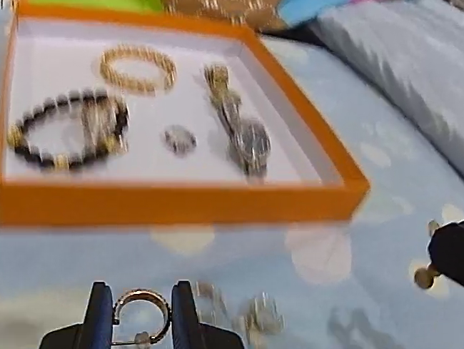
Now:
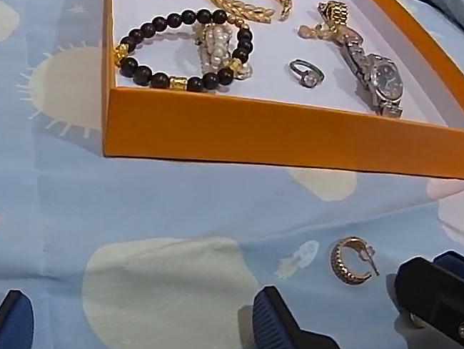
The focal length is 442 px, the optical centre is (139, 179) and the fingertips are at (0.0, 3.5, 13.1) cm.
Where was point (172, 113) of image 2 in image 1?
[50, 194]
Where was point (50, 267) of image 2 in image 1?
out of view
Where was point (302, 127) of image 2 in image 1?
[163, 197]
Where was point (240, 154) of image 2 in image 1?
[110, 219]
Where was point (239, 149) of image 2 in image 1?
[109, 216]
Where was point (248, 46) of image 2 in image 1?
[124, 124]
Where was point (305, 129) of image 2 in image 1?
[165, 198]
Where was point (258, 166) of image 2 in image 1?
[125, 228]
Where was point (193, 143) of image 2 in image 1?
[69, 214]
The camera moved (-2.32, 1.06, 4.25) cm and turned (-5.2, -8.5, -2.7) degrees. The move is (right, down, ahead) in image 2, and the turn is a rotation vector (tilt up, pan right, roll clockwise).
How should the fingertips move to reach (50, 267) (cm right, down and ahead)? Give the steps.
Same point in image 1: out of view, so can't triangulate
Estimated depth ≈ 13.2 cm
Right of the camera = (x − centre x) × depth / focal length = (50 − 139) × 13.2 / 442 = -2.7 cm
Down from the camera = (y − centre y) × depth / focal length = (267 − 179) × 13.2 / 442 = 2.6 cm
From the fingertips = (right, down, depth) − fingertips = (-2.7, 2.6, 13.2) − (0.0, 3.5, 13.1) = (-2.7, -0.9, 0.1) cm
Is that point where the fingertips would close? maybe
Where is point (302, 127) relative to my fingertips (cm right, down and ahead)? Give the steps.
Same point in image 1: (163, 197)
Lens distortion: too large to triangulate
Estimated depth ≈ 15.5 cm
Right of the camera ≈ 6.0 cm
Down from the camera ≈ -1.9 cm
From the fingertips = (right, down, depth) − fingertips = (6.0, -1.9, 15.5) − (0.0, 3.5, 13.1) = (6.0, -5.4, 2.4) cm
Is that point where the fingertips would close? no
